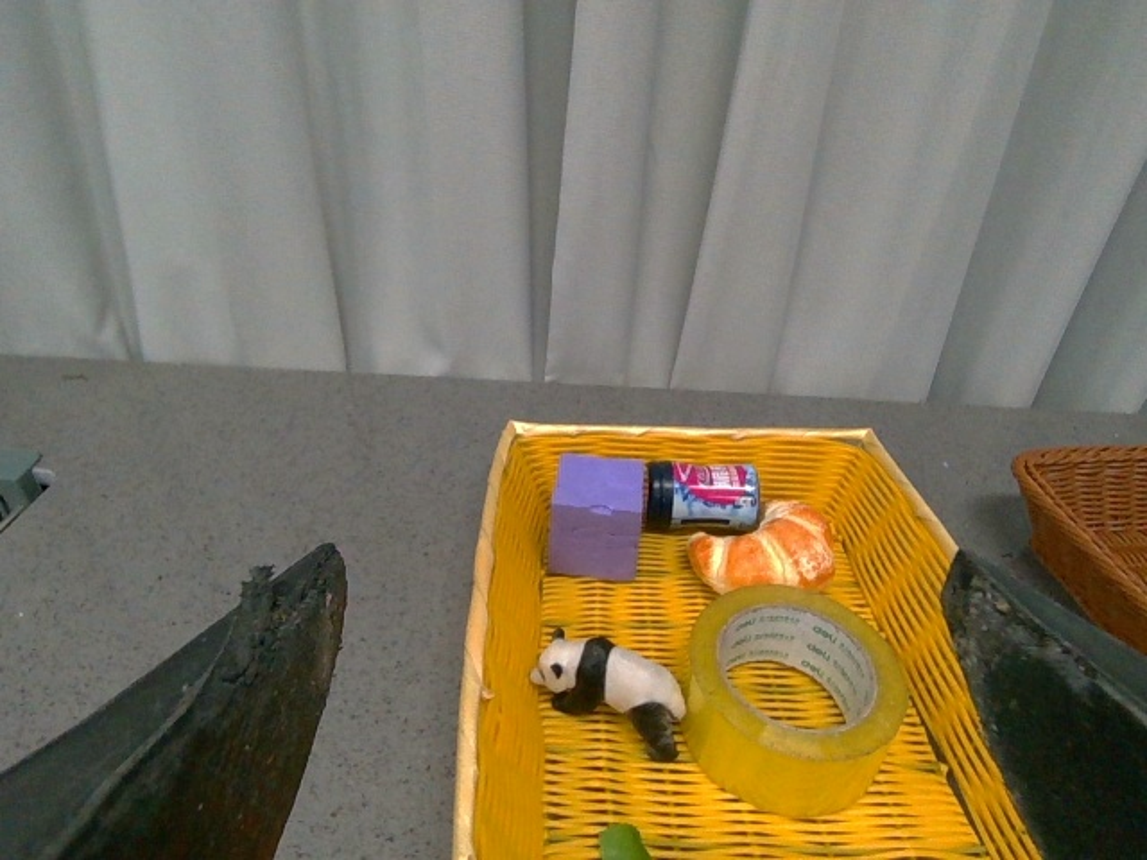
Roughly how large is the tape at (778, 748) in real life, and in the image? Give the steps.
Actual span ≈ 11.7 cm
Opposite edges: (736, 794), (835, 603)
Span in the image = √((835 - 736)² + (794 - 603)²) = 215 px
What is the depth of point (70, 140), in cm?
60.9
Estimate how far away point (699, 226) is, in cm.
63.5
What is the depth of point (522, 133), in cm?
58.5
